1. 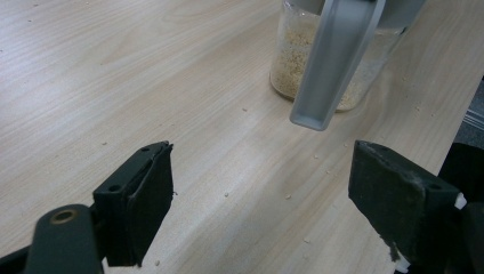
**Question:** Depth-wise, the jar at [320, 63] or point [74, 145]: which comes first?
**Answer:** The jar at [320, 63]

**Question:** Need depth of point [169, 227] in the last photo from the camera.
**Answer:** 12.6 cm

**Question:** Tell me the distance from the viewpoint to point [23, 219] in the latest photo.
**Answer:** 12.4 cm

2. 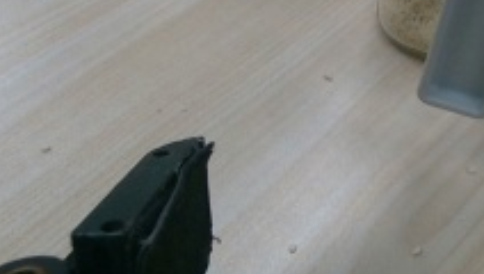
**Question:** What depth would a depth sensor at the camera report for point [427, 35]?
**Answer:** 16.2 cm

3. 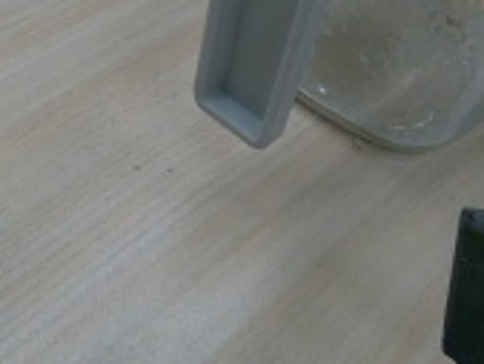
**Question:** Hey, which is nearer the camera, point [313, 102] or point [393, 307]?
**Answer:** Point [393, 307]

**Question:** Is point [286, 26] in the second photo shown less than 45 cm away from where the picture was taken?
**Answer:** Yes

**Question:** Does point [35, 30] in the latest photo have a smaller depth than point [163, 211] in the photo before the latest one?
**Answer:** No

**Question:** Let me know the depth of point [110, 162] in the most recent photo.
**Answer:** 14.9 cm

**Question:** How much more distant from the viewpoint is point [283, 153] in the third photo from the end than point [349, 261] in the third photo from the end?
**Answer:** 3.4 cm

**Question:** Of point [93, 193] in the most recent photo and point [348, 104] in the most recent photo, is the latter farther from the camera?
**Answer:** Yes

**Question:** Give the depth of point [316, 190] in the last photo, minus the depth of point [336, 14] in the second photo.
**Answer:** -3.7 cm

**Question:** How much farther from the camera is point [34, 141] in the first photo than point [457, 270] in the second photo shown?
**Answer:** 2.1 cm

